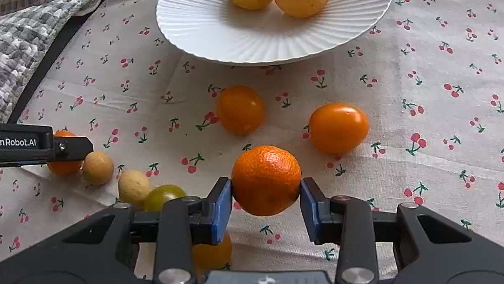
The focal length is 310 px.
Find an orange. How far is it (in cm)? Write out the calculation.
Position in the image: (266, 173)
Endpoints: (266, 145), (266, 215)
Span in the image = 215 - 145 = 70 px
Real span ≈ 3.2 cm
Depth = focal length × real span / span in the image = 310 × 3.2 / 70 = 14.2 cm
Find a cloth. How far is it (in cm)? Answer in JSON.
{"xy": [475, 83], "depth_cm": 21.4}
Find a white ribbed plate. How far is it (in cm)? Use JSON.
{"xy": [197, 17], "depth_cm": 26.8}
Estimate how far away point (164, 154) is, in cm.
22.2
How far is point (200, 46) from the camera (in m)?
0.23
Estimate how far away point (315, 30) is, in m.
0.24
